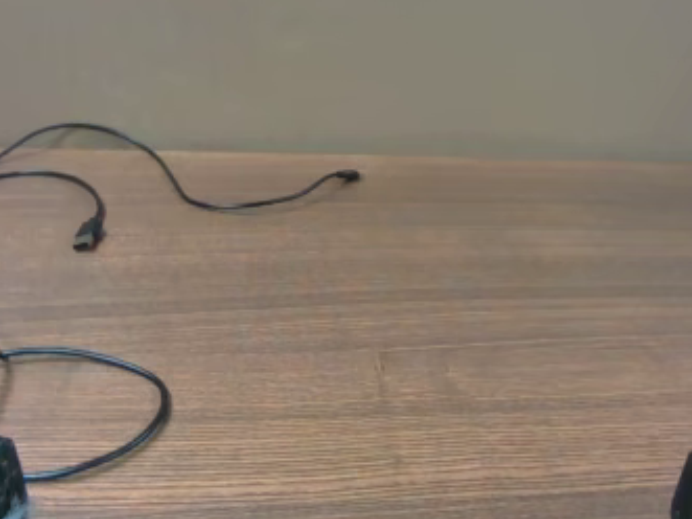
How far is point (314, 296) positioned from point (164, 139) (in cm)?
27.0

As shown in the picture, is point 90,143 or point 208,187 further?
point 90,143

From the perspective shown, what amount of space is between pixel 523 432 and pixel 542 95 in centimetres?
38.6

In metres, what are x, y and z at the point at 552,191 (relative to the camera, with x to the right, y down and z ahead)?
(0.181, -0.060, 0.588)

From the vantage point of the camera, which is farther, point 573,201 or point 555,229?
point 573,201

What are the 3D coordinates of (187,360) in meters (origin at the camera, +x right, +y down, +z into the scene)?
(-0.086, 0.055, 0.372)

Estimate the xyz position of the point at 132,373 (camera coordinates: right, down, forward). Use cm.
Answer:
(-11.2, 6.0, 36.2)

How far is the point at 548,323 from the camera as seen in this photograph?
42.4cm

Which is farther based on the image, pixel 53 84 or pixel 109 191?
pixel 53 84

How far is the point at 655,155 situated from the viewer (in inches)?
26.61

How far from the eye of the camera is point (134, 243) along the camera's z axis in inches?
18.57

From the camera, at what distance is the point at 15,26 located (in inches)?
21.76

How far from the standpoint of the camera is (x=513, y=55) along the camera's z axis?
60.5cm

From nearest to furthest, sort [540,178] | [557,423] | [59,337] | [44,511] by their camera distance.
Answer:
[44,511] → [557,423] → [59,337] → [540,178]

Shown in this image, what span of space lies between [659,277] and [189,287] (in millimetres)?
327

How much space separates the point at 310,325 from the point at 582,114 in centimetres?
38.7

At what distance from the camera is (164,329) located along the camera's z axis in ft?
1.292

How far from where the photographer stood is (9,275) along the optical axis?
1.411ft

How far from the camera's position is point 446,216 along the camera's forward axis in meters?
0.536

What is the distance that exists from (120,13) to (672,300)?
478mm

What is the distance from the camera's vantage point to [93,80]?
1.913 feet

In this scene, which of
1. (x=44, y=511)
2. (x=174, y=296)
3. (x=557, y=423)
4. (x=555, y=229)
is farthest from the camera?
(x=555, y=229)

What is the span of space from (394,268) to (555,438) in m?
0.168
